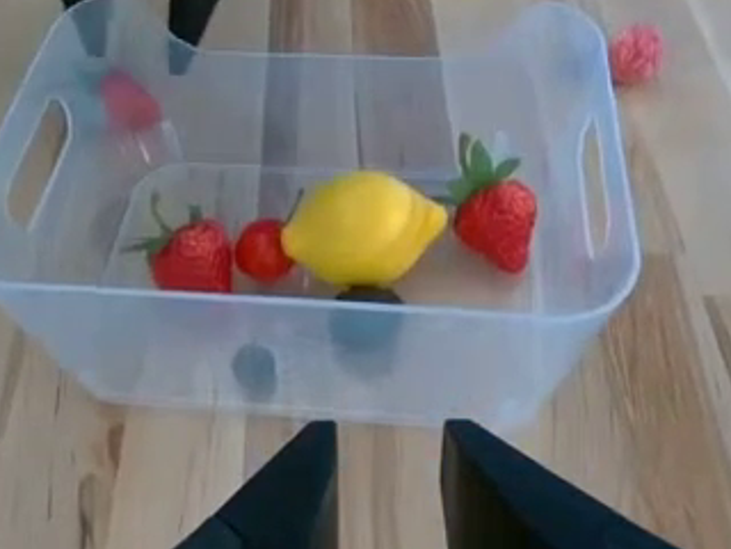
Would a 2.5 inches slot accommodate the yellow lemon at (364, 227) widthwise?
Yes.
If I'm looking through this camera, how far away is the small red fruit at (494, 220)? Reply in plain English.
Its depth is about 11.3 inches.
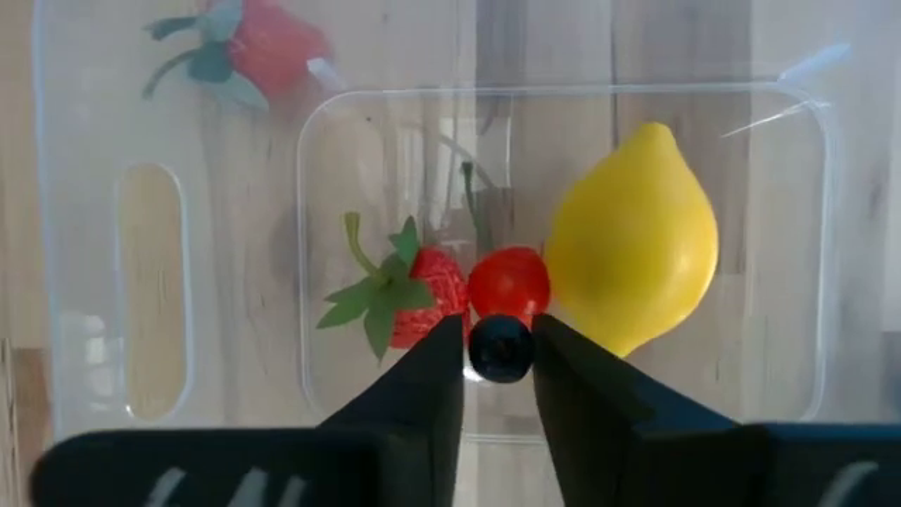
If I'm looking through this camera, how far away is the yellow lemon? Reply in plain English.
Its depth is about 4.7 inches.
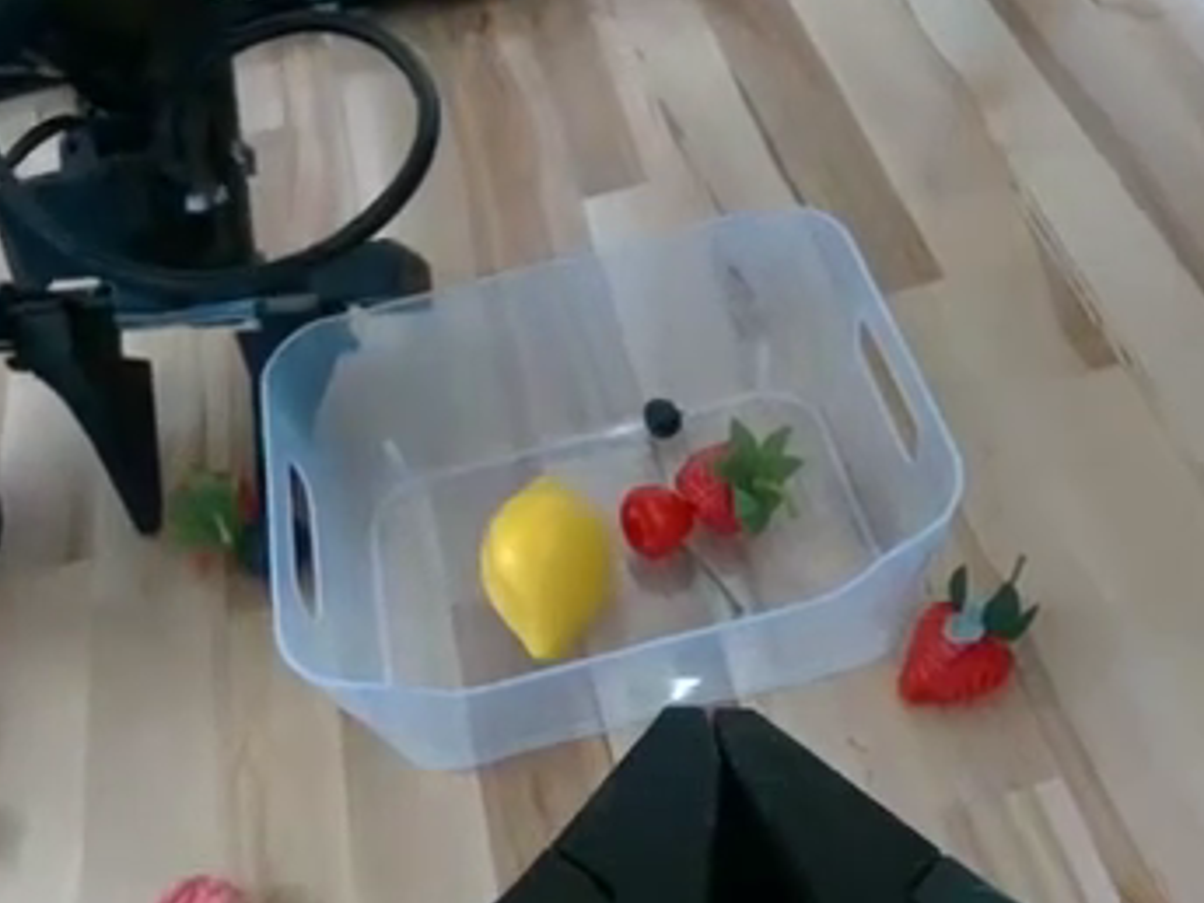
If I'm looking through this camera, how far away is the yellow lemon? Reply in plain English.
Its depth is about 14.1 inches.
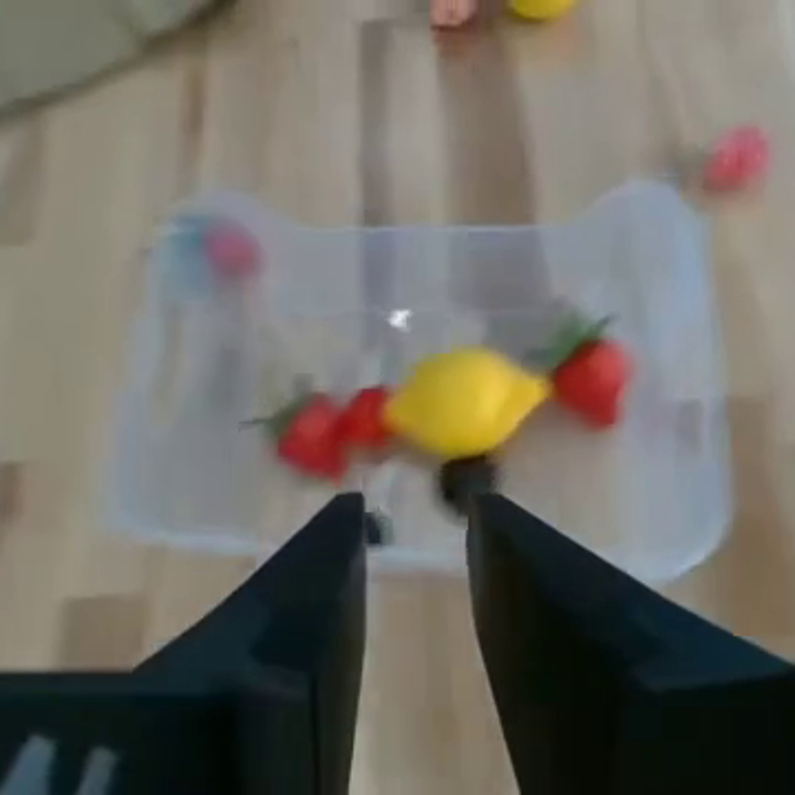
If I'm looking through this camera, how far away is the yellow lemon at (460, 407)? Reply in plain English.
Its depth is about 11.0 inches.
